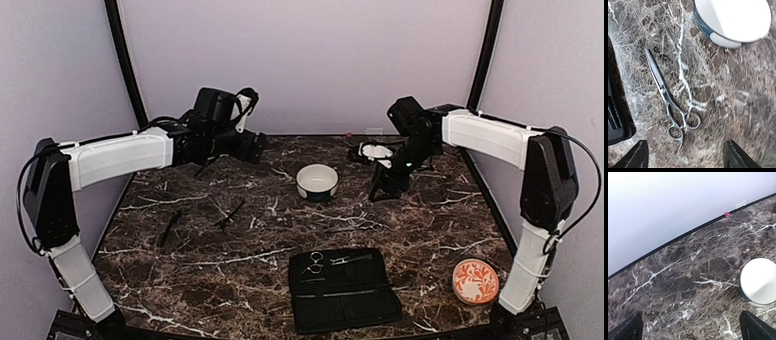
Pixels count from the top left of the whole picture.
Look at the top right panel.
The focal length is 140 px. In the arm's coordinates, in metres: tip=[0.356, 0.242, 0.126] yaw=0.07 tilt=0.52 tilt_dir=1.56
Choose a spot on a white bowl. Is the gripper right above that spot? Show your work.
White bowl: pixel (733, 12)
Where the gripper would land: (683, 117)
Offset right in the image ≈ 0.062 m
Offset up in the image ≈ 0.139 m
Image right, in the arm's axes = (cos(yaw), sin(yaw)) = (cos(0.07), sin(0.07)) = (0.998, 0.070)
Image up, in the arm's axes = (-sin(yaw), cos(yaw)) = (-0.070, 0.998)
Move = offset right × image right + offset up × image up = 0.062 × (0.998, 0.070) + 0.139 × (-0.070, 0.998) = (0.052, 0.143) m
Target = tip + move = (0.356, 0.242) + (0.052, 0.143) = (0.408, 0.385) m
Distance to move = √(0.052² + 0.143²) = 0.152 m
Lined up (within 0.02 m)? 0.152 ≥ 0.02, so no
